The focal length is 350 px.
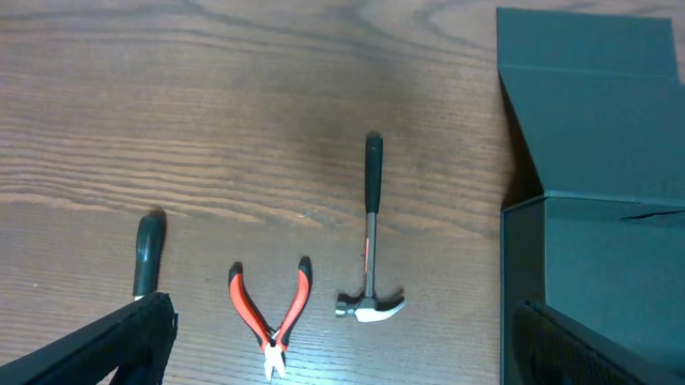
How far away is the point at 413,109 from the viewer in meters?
0.377

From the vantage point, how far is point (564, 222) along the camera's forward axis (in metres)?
0.347

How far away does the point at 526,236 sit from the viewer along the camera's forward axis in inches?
11.90

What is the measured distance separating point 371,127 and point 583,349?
321 millimetres

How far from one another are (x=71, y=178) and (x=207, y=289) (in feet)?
0.619

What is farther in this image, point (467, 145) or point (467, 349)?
point (467, 145)

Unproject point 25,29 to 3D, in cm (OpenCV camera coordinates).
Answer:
(-36.7, -18.8, 39.6)

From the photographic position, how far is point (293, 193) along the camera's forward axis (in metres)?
0.357

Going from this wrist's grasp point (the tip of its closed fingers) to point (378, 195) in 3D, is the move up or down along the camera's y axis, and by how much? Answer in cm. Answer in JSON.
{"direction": "up", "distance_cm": 3.1}

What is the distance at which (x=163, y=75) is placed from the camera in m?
0.385

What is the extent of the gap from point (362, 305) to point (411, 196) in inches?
4.68

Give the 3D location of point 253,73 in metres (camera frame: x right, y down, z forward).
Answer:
(-0.102, -0.133, 0.385)

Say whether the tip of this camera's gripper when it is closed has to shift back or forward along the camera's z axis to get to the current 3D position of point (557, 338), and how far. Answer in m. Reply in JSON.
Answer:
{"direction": "back", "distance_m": 0.019}

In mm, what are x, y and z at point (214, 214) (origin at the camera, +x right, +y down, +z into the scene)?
(-132, 22, 352)

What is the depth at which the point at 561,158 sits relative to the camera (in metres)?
0.295

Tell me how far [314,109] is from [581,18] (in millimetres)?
330

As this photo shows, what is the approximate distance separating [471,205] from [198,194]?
280 millimetres

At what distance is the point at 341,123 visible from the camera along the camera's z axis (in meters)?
0.373

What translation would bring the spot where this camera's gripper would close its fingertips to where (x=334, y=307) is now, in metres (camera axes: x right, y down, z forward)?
(-0.009, 0.077, 0.239)

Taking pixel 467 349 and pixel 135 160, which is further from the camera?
pixel 135 160

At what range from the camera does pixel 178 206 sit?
0.354 metres

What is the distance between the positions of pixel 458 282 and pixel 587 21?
1.111 ft

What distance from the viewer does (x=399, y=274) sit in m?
0.341

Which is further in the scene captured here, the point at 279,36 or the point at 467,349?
the point at 279,36

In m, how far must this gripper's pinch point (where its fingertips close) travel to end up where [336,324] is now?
0.253
